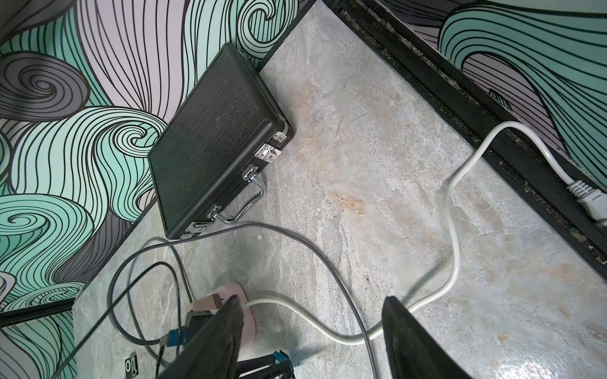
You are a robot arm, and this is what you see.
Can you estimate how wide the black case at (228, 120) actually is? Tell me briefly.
The span of the black case at (228, 120) from edge to edge is 30.2 cm.
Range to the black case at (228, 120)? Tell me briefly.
The distance from the camera to the black case at (228, 120) is 35.8 cm.
